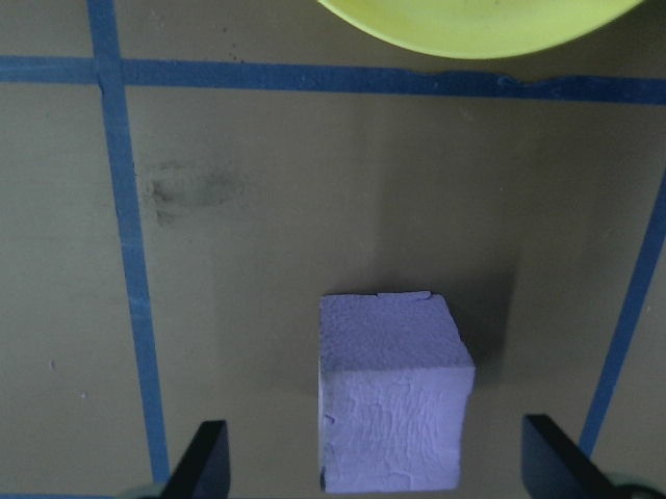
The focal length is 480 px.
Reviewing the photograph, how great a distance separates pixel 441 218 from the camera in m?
0.215

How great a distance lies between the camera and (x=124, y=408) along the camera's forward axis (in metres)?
0.253

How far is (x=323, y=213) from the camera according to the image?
0.213 meters

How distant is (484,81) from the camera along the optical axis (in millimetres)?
192

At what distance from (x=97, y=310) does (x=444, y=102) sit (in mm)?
185

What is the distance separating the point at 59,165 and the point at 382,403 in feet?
0.539

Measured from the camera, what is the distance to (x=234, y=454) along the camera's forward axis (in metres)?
0.268

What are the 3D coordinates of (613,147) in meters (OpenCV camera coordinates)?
(0.117, -0.043, 0.204)

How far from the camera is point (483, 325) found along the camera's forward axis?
0.237 m

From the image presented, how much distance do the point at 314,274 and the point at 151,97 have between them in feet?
0.335

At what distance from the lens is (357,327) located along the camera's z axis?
0.203 m

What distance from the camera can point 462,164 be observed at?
0.673ft

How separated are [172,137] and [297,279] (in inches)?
3.24

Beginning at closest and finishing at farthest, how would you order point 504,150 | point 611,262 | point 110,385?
point 504,150 < point 611,262 < point 110,385

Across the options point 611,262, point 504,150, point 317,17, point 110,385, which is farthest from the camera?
point 110,385

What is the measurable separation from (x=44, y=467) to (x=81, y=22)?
237 millimetres

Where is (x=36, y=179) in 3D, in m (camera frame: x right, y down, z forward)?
(-0.128, -0.030, 0.204)

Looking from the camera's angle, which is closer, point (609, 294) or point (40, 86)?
point (40, 86)

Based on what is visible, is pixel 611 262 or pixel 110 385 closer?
pixel 611 262

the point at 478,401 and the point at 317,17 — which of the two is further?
the point at 478,401

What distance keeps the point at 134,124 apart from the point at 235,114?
1.63 inches

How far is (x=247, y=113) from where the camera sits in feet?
0.640

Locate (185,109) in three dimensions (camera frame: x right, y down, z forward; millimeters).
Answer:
(-61, -56, 194)
